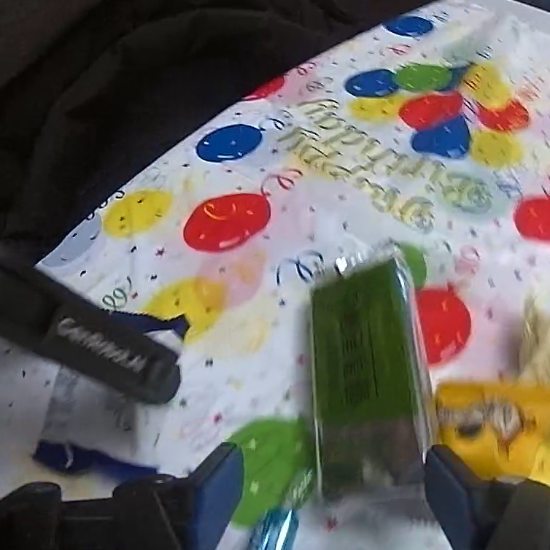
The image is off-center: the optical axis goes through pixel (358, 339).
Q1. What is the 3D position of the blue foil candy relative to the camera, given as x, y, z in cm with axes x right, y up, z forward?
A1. [-2.6, -8.3, 19.8]

